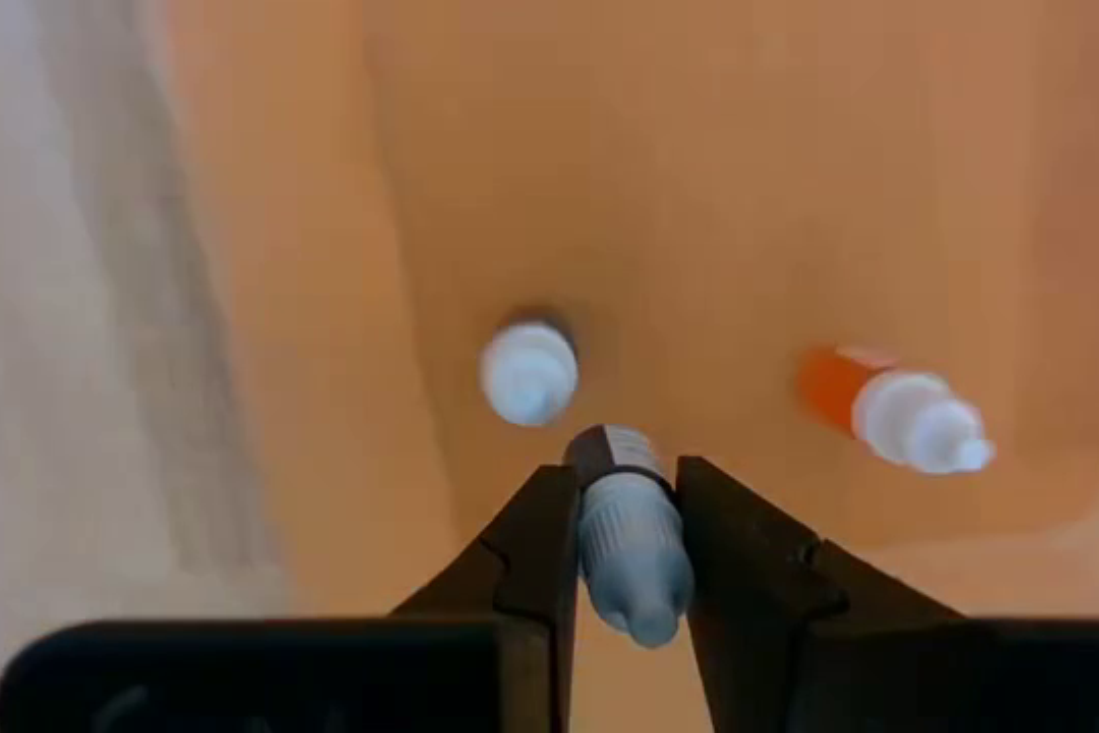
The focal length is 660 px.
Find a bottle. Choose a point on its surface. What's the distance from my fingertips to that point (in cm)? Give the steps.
Where the fingertips would meet: at (624, 479), depth ≈ 10.9 cm
Bottle: at (886, 404), depth ≈ 12.0 cm
Ahead = object depth - fingertip depth = 12.0 - 10.9 = 1.1 cm
Right of the fingertips ≈ 4.9 cm
Down from the fingertips ≈ -1.2 cm
Straight-line distance = sqrt(ahead^2 + right^2 + down^2) = sqrt(1.1^2 + 4.9^2 + (-1.2)^2) = 5.2 cm
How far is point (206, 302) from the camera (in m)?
0.149
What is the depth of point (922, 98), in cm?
13.8
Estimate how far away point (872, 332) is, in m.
0.150
